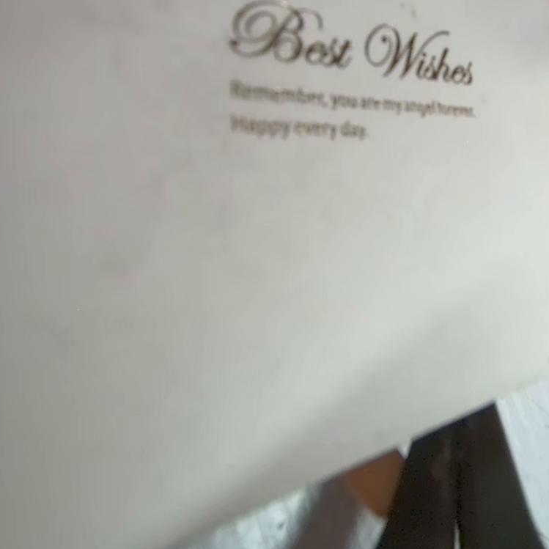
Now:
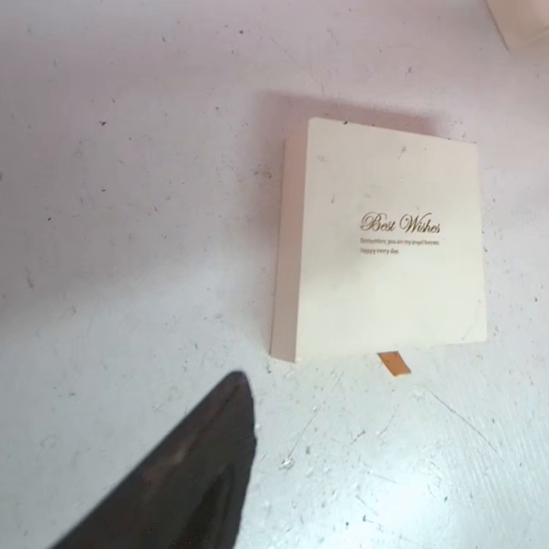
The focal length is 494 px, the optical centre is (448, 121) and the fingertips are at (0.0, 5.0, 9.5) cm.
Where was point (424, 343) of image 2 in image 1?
[463, 385]
